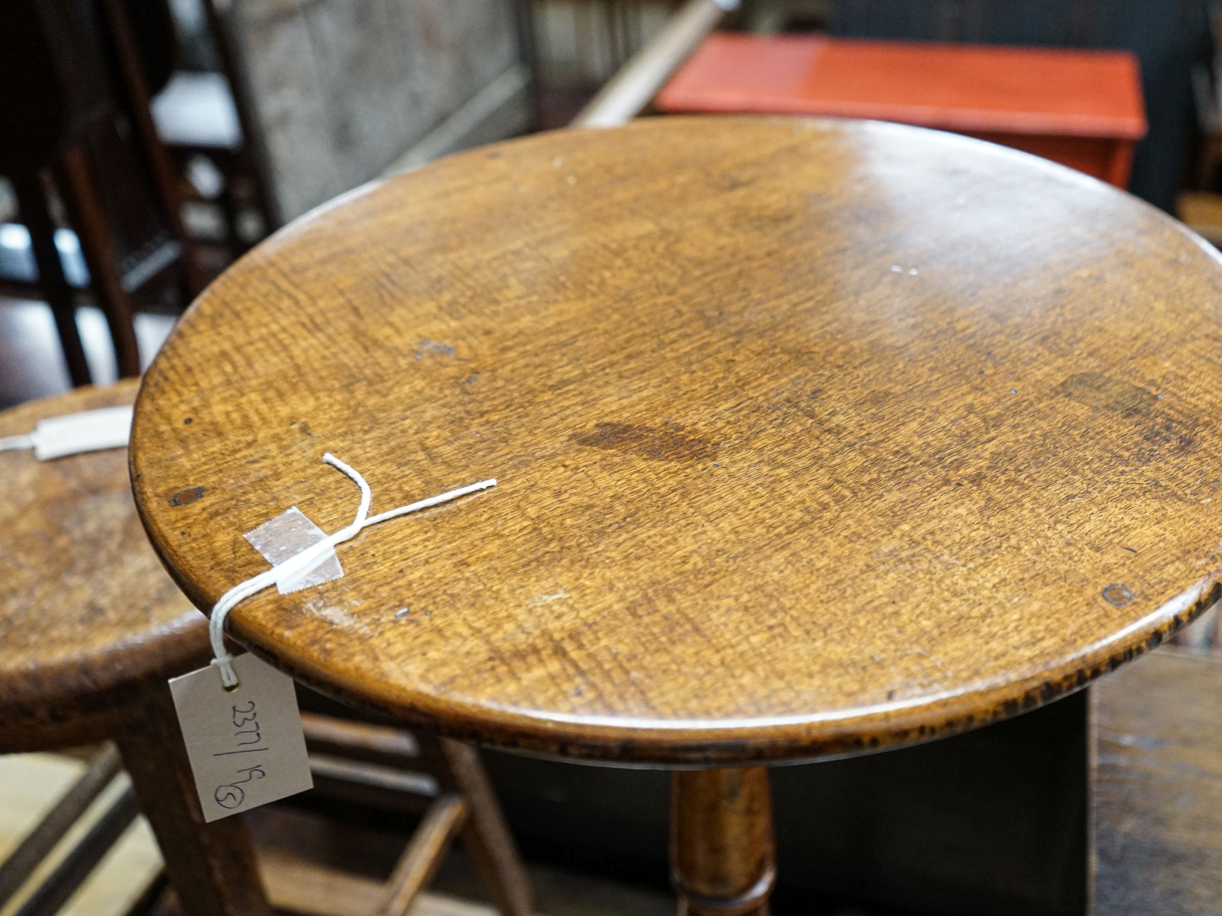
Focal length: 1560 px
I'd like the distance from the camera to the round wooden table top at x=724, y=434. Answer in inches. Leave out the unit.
24.0
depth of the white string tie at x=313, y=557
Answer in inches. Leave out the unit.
21.6
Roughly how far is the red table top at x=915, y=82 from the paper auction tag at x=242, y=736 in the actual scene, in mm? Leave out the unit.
1453
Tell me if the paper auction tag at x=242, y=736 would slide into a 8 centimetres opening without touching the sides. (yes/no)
yes
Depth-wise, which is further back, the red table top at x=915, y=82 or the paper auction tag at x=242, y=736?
red table top
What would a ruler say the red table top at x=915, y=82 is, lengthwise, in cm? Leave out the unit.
54.6
